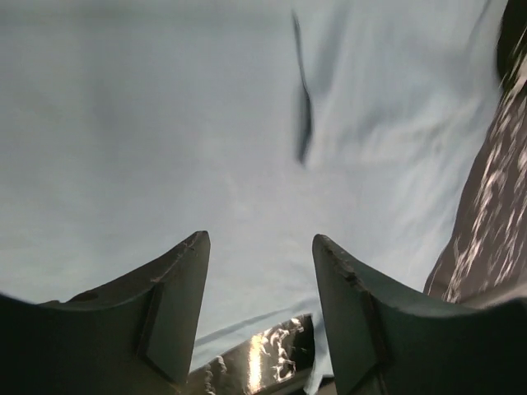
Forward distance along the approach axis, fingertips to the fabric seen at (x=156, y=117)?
Approx. 8.7 cm
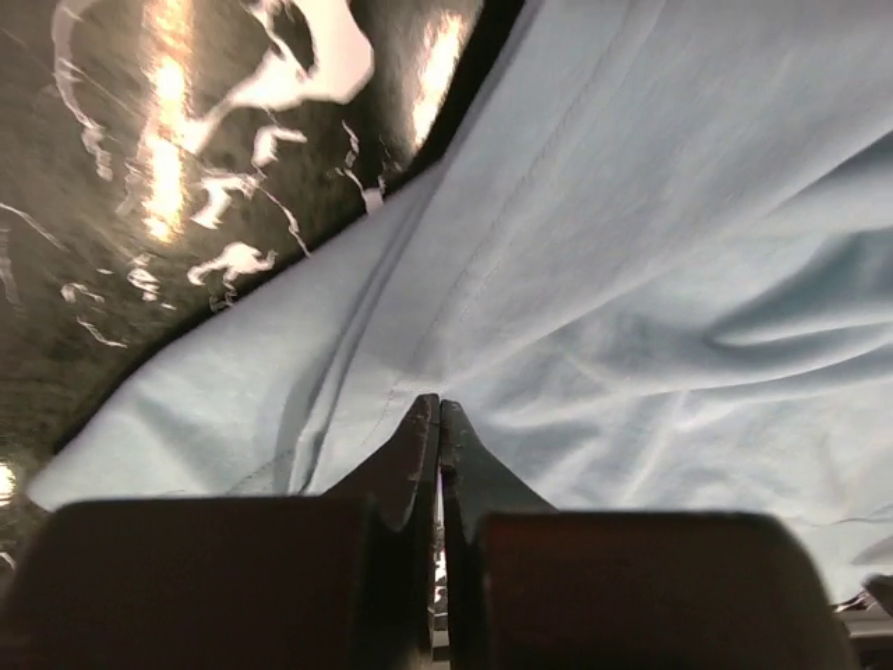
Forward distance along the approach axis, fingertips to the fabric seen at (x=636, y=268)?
Approx. 2.9 cm
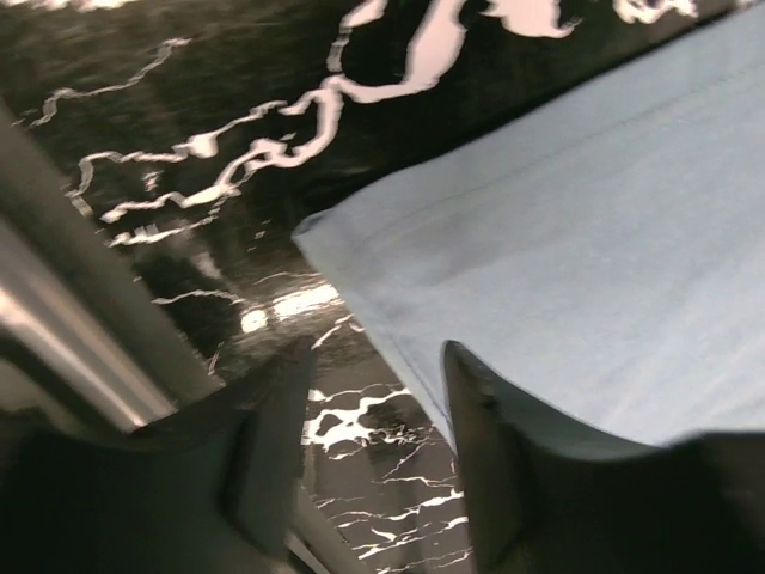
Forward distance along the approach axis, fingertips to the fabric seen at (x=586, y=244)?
Approx. 4.2 cm
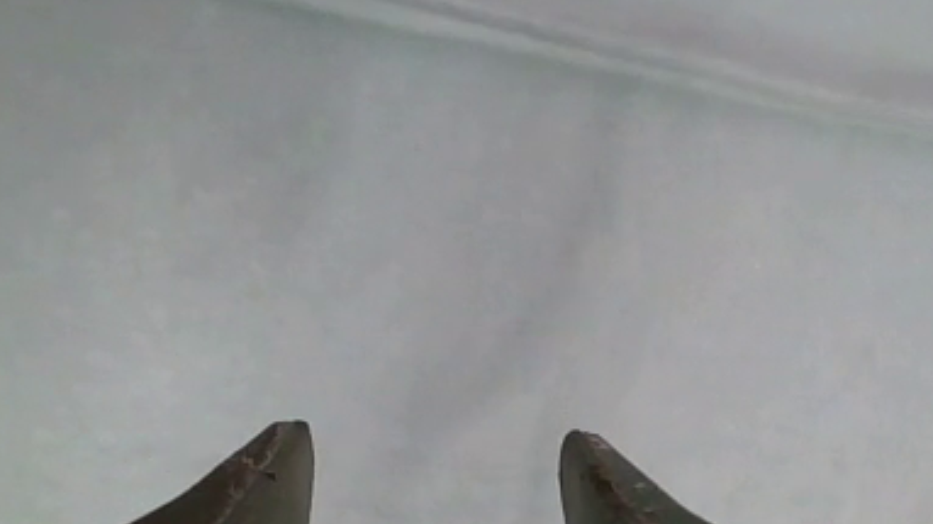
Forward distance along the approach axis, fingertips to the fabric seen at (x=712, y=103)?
Approx. 13.2 cm
